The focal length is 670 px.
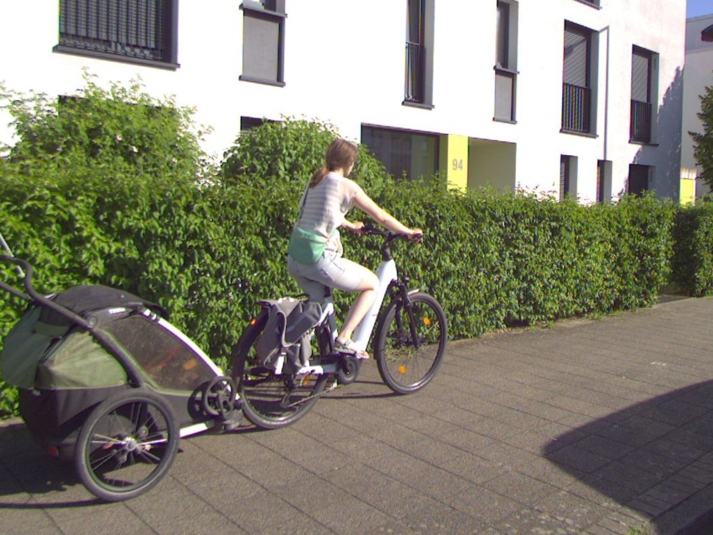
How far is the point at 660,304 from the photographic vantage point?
9.48m

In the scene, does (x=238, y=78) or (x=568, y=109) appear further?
(x=568, y=109)

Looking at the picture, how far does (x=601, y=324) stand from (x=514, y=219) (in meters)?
1.71

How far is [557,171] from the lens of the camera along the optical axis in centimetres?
1408

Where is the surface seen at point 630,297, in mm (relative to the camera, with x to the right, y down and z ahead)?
(3896, 410, 9435)

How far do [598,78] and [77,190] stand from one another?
13.4m

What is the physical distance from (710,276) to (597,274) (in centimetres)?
378

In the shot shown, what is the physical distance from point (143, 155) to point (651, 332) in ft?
18.5

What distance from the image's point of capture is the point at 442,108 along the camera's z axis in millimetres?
11681

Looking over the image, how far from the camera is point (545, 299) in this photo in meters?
7.85

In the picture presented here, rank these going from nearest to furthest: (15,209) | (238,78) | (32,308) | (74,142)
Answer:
(32,308) < (15,209) < (74,142) < (238,78)

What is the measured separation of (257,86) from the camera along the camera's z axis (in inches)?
366

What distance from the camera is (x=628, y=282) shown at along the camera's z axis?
9.03m

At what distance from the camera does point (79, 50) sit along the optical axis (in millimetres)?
7716

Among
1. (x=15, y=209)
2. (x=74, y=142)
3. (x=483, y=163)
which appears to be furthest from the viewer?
(x=483, y=163)

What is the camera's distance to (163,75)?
8.42m

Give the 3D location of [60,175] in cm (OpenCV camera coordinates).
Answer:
(-192, -58, 436)

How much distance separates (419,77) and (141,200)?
798 cm

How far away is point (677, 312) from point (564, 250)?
7.06ft

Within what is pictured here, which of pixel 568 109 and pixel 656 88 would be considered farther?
pixel 656 88

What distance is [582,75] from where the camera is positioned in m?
14.7

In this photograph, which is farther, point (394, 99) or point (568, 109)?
point (568, 109)

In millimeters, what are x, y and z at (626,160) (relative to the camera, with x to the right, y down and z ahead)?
(6558, -2494, 15874)
